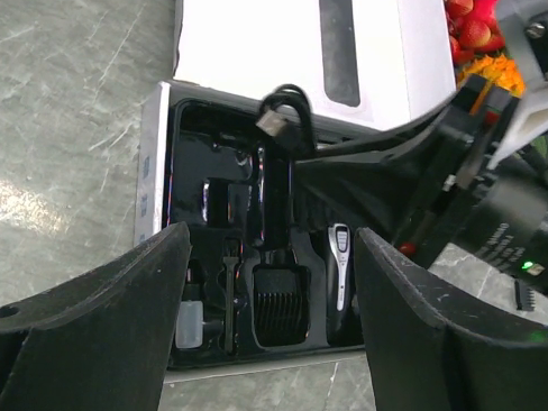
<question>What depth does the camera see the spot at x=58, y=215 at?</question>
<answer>32.5 cm</answer>
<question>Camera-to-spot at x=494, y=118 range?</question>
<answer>19.9 cm</answer>
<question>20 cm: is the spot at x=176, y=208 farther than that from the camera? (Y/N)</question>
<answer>Y</answer>
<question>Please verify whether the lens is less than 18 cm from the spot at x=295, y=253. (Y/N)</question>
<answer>N</answer>
